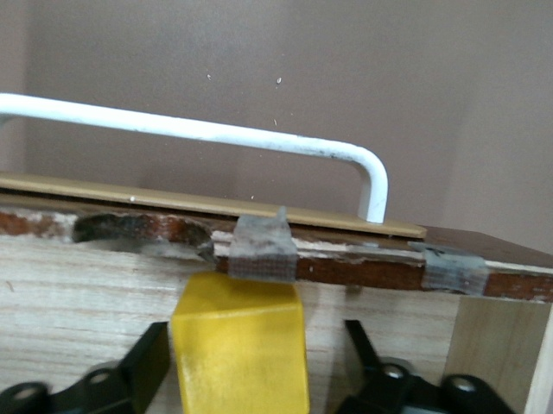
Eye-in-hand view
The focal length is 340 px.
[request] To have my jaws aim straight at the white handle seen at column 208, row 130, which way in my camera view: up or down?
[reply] up
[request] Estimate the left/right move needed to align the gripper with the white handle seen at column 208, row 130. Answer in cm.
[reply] left: 1.6 cm
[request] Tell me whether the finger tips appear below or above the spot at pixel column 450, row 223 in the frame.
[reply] below
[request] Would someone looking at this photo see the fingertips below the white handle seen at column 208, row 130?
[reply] yes
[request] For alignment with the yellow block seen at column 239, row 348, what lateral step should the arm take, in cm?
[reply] left: 0.3 cm
